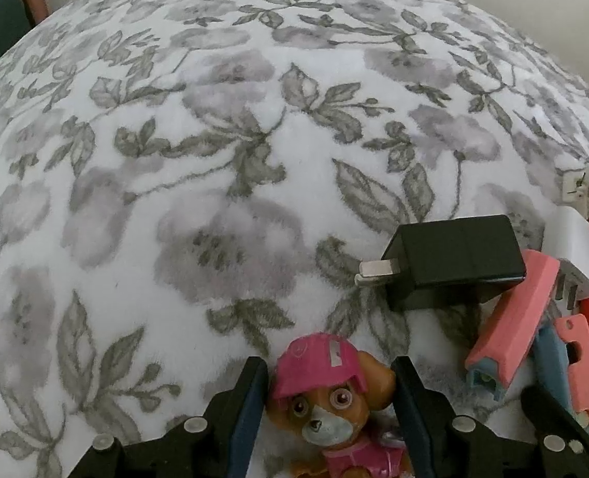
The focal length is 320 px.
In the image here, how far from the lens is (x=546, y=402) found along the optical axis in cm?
9.9

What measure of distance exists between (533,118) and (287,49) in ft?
0.704

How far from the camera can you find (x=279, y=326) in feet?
0.429

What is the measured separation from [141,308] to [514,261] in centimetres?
16.1

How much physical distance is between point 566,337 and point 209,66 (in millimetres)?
279

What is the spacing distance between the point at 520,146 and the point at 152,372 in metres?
0.274

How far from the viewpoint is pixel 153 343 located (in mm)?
125

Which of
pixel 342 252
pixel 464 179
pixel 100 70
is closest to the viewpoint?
pixel 342 252

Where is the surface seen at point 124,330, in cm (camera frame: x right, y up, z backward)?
(-7.9, -3.8, -12.7)

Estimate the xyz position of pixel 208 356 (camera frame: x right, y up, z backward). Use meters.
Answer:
(-0.037, -0.048, -0.124)

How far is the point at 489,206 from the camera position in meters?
0.163

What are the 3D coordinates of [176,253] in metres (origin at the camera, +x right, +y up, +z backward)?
(-0.055, -0.005, -0.143)

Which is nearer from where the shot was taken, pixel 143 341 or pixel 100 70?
pixel 143 341

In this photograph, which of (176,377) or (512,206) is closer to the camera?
(176,377)

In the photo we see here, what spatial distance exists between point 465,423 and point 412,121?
17.8 centimetres

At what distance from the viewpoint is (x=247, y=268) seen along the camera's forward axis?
0.462 ft

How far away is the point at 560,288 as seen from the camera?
0.456 feet

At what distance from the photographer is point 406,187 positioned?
164 millimetres

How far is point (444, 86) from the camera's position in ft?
0.685

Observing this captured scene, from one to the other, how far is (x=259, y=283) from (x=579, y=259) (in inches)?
6.81

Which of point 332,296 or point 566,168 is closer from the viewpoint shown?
point 332,296

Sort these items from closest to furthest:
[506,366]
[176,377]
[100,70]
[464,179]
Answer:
[506,366]
[176,377]
[464,179]
[100,70]

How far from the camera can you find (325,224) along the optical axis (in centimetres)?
15.2
